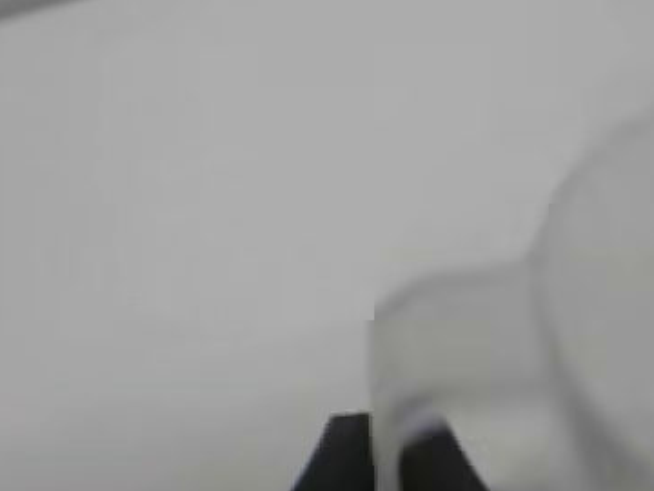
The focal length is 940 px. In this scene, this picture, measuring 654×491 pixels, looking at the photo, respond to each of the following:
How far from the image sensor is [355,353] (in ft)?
0.598

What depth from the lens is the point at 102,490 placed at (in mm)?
165

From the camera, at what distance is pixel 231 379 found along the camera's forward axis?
180 millimetres

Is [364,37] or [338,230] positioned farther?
[364,37]

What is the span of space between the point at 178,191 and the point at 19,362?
5.7 cm

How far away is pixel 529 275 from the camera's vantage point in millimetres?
195

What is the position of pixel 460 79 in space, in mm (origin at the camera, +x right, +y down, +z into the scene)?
(35, -44, 248)

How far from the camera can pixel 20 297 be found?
0.205 m

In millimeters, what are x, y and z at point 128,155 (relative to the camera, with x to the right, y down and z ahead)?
(-50, -22, 240)

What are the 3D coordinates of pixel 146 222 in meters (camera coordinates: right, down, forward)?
(-0.041, -0.005, 0.219)

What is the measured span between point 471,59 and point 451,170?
4.8 centimetres

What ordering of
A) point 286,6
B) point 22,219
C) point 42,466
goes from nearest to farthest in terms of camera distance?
1. point 42,466
2. point 22,219
3. point 286,6

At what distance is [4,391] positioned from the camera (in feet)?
0.608

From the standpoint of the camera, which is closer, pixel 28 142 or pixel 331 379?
pixel 331 379

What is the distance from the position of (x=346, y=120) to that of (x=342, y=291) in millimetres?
62

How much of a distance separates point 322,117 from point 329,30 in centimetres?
4.4

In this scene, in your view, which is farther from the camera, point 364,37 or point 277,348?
point 364,37

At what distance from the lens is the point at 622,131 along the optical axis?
0.732ft

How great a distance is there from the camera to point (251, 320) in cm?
19.1

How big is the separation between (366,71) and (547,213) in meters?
0.075

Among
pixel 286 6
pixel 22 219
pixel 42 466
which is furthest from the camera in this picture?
pixel 286 6

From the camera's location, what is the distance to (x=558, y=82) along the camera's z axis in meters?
0.241

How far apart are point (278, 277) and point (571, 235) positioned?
0.209 feet
